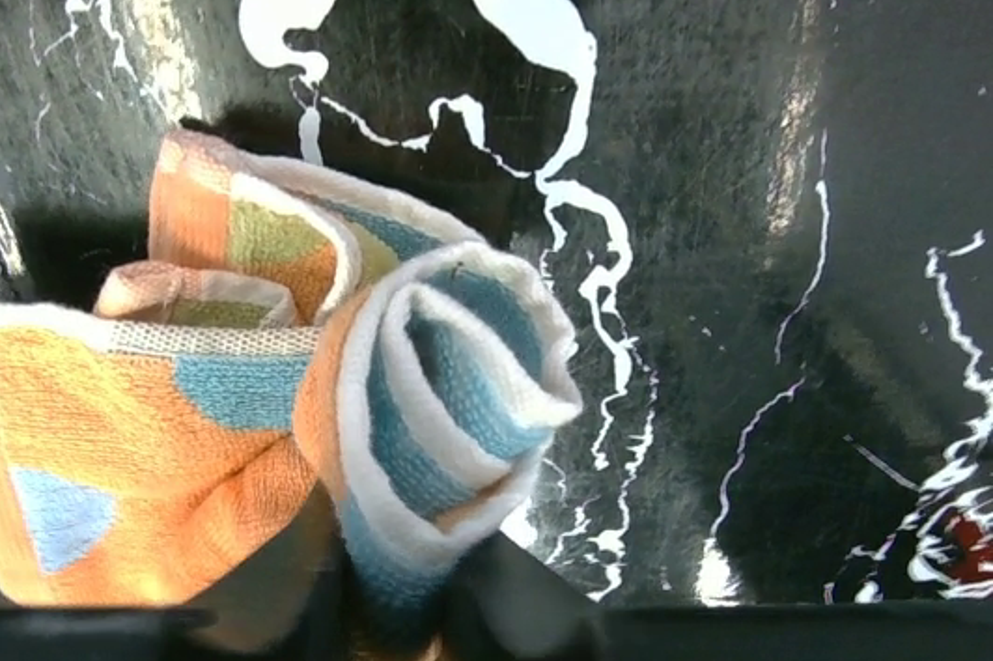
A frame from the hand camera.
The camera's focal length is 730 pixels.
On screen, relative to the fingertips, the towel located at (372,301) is higher.
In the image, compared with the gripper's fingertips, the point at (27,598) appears lower.
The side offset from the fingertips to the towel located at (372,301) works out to 0.3 cm left.
